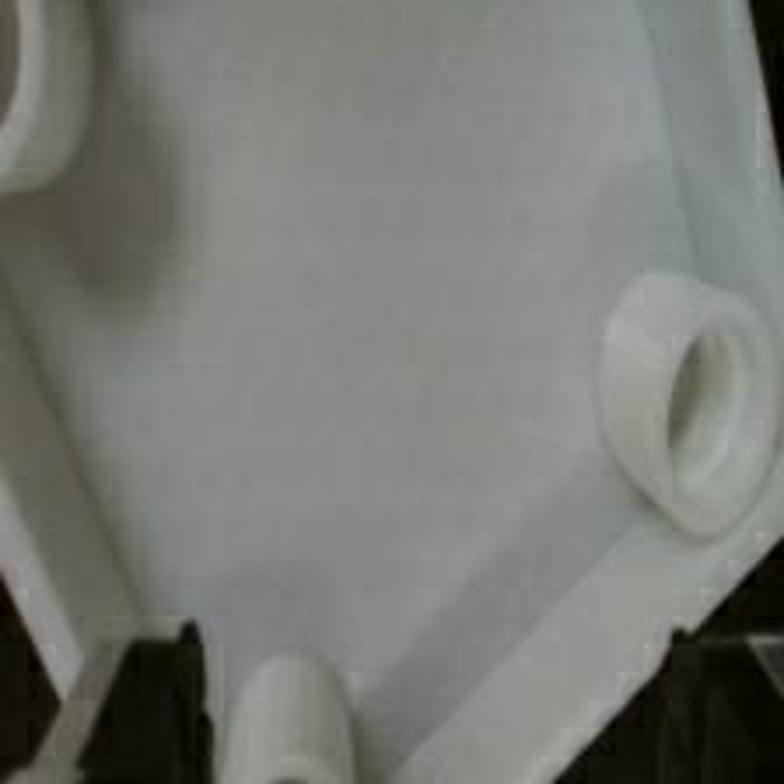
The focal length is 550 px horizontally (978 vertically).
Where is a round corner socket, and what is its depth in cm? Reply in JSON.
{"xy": [281, 719], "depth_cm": 13.1}
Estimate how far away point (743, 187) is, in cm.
13.1
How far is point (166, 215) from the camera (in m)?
0.129
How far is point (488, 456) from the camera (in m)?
0.149
